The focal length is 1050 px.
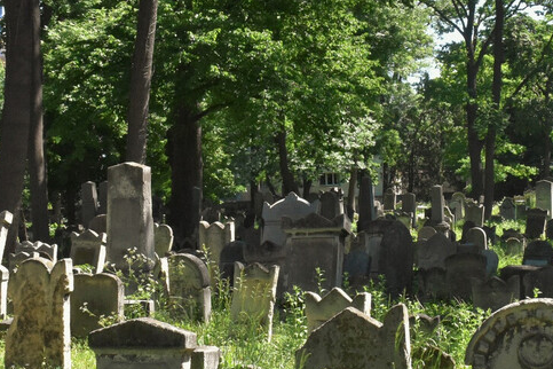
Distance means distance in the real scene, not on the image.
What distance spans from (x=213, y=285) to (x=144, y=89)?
532cm

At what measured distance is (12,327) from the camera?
909cm

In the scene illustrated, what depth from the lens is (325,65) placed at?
78.0 feet

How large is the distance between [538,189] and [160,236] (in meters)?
17.5

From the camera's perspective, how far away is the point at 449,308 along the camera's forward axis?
464 inches

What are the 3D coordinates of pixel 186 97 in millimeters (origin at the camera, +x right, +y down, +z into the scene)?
(-1879, -1809, 22130)

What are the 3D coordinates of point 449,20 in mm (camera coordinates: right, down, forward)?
(5818, -5533, 34940)

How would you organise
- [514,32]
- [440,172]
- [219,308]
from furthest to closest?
[440,172]
[514,32]
[219,308]

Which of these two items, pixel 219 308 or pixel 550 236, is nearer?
pixel 219 308

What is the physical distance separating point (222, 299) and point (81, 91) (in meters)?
11.0

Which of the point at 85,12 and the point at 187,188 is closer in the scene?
the point at 187,188

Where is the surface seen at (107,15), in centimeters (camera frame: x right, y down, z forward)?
(-366, -367, 2300)

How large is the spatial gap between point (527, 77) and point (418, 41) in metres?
6.03

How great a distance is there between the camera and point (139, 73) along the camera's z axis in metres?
17.7

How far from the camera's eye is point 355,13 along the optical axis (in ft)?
95.2

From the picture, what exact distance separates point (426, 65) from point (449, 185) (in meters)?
13.0

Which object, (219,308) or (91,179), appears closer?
(219,308)

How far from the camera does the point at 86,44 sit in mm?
23065

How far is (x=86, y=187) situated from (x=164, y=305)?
15544 millimetres

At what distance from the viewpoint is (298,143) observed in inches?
1027

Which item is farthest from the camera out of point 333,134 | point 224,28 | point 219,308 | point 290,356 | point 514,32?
point 514,32

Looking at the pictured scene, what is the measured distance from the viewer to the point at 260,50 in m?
21.3

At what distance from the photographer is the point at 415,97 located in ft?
152
